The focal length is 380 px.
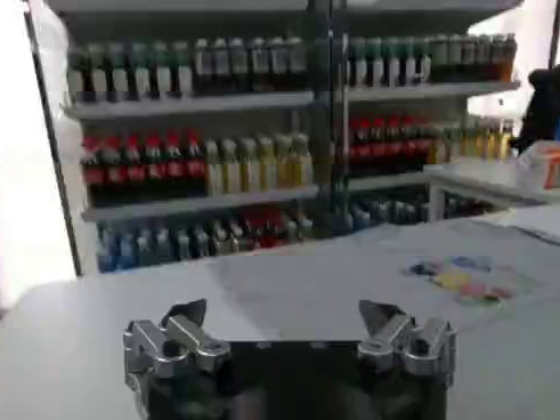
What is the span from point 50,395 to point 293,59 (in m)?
1.36

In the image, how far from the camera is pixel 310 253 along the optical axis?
26.60 inches

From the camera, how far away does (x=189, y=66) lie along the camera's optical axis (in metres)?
1.35

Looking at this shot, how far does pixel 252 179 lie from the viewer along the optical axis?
1.45m

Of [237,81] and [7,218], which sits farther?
[7,218]

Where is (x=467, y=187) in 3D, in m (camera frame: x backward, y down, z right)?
(-1.306, -0.075, 0.632)

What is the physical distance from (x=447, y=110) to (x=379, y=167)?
2.226 feet

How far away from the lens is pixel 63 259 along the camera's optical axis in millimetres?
1902

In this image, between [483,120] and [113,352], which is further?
[483,120]

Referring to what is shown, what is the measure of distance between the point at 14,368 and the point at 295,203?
1.38 m

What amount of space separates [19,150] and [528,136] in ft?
7.31

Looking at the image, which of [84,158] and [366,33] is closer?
[84,158]

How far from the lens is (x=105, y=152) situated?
1.30 metres

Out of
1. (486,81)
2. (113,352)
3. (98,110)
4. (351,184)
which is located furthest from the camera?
(486,81)

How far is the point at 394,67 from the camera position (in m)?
1.56

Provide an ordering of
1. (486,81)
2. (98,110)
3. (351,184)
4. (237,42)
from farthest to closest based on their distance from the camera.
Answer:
1. (486,81)
2. (351,184)
3. (237,42)
4. (98,110)

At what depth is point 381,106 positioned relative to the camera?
1.85 metres

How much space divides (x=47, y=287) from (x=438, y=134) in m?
1.57

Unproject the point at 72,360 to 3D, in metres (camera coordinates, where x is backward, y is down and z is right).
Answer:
(-0.403, 0.167, -0.232)

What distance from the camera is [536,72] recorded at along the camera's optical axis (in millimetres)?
1496

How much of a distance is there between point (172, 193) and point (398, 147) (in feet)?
3.09

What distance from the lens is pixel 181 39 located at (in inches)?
63.76

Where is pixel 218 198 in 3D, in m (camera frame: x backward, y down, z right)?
(-1.399, -0.045, -0.232)
